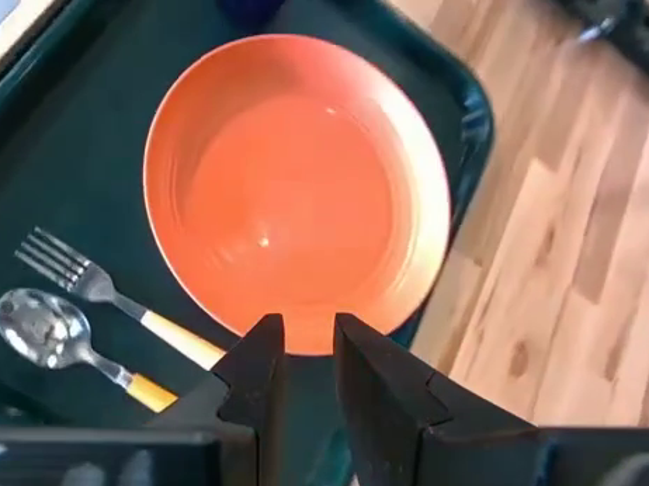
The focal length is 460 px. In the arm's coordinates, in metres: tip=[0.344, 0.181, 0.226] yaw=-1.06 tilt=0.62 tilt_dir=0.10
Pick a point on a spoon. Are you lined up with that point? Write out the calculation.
Spoon: pixel (41, 323)
Where the gripper would land if lowered vertically: (200, 348)
Offset right in the picture ≈ -0.104 m
Offset up in the picture ≈ 0.016 m
Picture right, in the arm's axes = (cos(yaw), sin(yaw)) = (cos(-1.06), sin(-1.06)) = (0.489, -0.872)
Picture up, in the arm's axes = (-sin(yaw), cos(yaw)) = (0.872, 0.489)
Move = offset right × picture right + offset up × picture up = -0.104 × (0.489, -0.872) + 0.016 × (0.872, 0.489) = (-0.037, 0.099) m
Goal = tip + move = (0.344, 0.181) + (-0.037, 0.099) = (0.307, 0.280) m
Length of the move = √((-0.037)² + 0.099²) = 0.106 m
Lined up (within 0.02 m)? 0.106 ≥ 0.02, so no
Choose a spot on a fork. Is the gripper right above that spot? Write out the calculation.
Fork: pixel (45, 253)
Where the gripper would land if lowered vertically: (200, 348)
Offset right in the picture ≈ -0.108 m
Offset up in the picture ≈ 0.064 m
Picture right, in the arm's axes = (cos(yaw), sin(yaw)) = (cos(-1.06), sin(-1.06)) = (0.489, -0.872)
Picture up, in the arm's axes = (-sin(yaw), cos(yaw)) = (0.872, 0.489)
Move = offset right × picture right + offset up × picture up = -0.108 × (0.489, -0.872) + 0.064 × (0.872, 0.489) = (0.003, 0.125) m
Goal = tip + move = (0.344, 0.181) + (0.003, 0.125) = (0.347, 0.306) m
Length of the move = √(0.003² + 0.125²) = 0.125 m
Lined up (within 0.02 m)? 0.125 ≥ 0.02, so no
